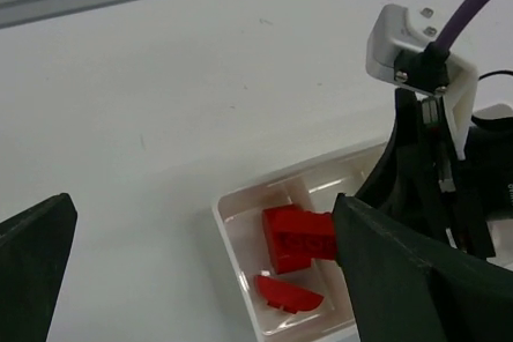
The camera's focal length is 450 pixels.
Is the small red plastic brick at (283,296) located on the left relative to the gripper in this image?

Nope

How much approach distance remains between the fingertips and the small red plastic brick at (283,296)? Give it in millimeters. Roughly is fine. Leave out the unit.

79

